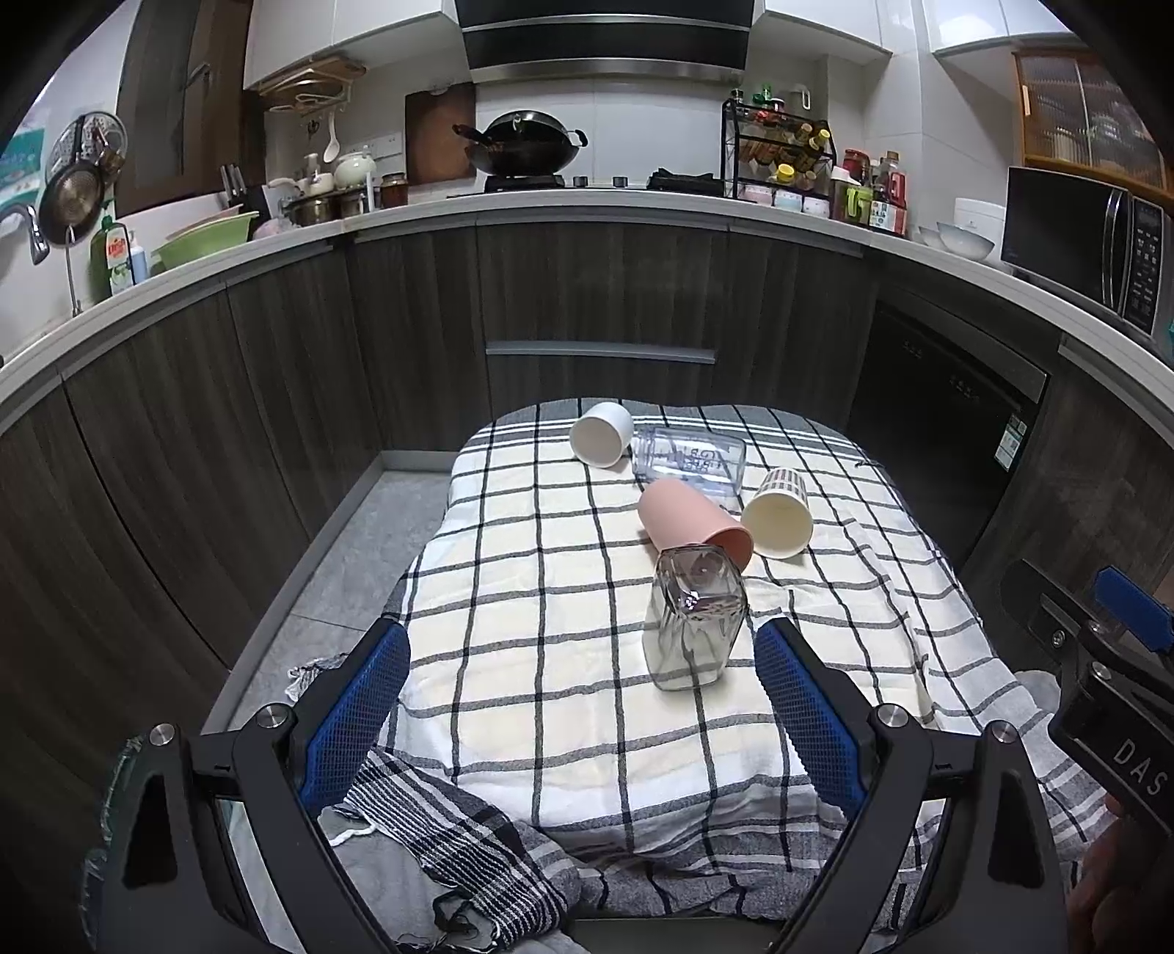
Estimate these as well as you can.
Would you say the white cup at (601, 435) is wider than 0.04 m? -> yes
What is the distance between the camera and the pink cup at (679, 514)? Give it in m. Reply in plain English. -> The pink cup at (679, 514) has a depth from the camera of 0.388 m.
How long would a straight line from the checked cloth at (532, 763) to the white cup at (601, 435) be? Give it in m. Reply in plain English. -> Taking depth into account, the checked cloth at (532, 763) and the white cup at (601, 435) are 0.374 m apart.
